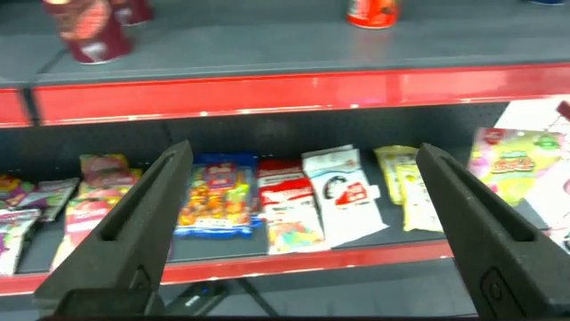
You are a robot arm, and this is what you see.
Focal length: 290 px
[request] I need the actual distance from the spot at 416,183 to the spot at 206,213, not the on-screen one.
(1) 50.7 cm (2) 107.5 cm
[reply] 1
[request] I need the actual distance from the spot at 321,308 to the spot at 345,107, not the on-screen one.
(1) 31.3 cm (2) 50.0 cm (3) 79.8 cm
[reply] 3
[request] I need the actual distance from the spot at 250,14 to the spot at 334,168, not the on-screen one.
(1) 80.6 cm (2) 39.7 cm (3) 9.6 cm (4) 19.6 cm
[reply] 2
